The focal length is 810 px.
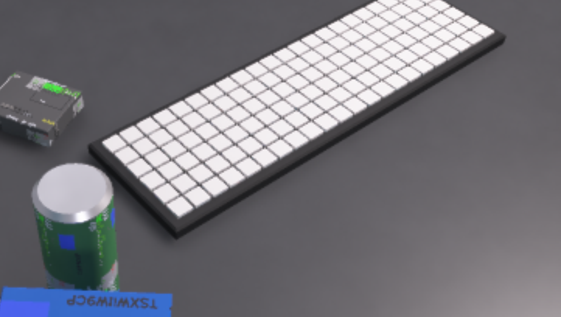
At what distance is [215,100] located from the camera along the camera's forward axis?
76.8cm

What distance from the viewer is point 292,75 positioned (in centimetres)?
80.3

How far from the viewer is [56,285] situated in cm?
54.9

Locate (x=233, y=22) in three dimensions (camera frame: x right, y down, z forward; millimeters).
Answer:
(-51, -148, 882)

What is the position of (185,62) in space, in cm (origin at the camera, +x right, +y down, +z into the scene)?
(-9.7, -9.8, 82.6)

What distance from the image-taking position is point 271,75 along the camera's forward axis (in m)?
0.798

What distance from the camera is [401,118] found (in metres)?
0.796

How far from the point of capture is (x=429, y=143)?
30.53 inches

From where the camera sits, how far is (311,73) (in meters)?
0.805

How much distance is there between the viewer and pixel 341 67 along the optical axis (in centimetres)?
82.1

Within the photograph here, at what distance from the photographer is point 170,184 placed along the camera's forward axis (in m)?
0.686
